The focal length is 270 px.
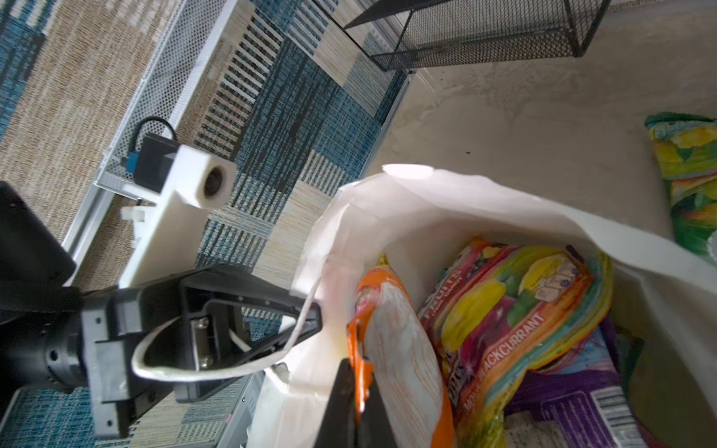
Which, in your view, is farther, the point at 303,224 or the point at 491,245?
the point at 303,224

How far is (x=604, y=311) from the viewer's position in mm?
143

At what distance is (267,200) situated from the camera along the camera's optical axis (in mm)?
577

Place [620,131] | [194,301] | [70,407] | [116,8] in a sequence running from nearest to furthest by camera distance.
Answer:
1. [194,301]
2. [620,131]
3. [116,8]
4. [70,407]

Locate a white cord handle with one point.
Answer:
[222, 371]

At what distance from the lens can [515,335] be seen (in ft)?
0.529

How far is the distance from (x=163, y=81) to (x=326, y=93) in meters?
0.293

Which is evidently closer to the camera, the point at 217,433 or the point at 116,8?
the point at 116,8

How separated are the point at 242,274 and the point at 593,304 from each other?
0.202 meters

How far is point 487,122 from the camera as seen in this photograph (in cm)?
42.7

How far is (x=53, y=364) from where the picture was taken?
0.153m

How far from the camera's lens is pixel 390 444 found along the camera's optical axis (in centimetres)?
6.1

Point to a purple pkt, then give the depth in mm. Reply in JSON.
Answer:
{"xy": [577, 400], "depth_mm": 144}

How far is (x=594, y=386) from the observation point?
141mm

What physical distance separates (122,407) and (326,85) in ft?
1.876

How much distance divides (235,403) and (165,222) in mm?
708

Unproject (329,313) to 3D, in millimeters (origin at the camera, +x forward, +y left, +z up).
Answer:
(169, 18, -52)

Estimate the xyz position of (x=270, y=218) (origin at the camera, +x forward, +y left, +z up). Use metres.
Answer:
(0.593, 0.193, 0.012)

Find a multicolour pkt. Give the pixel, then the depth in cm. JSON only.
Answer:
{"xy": [515, 317], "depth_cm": 16.5}

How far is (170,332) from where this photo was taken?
15.1 centimetres
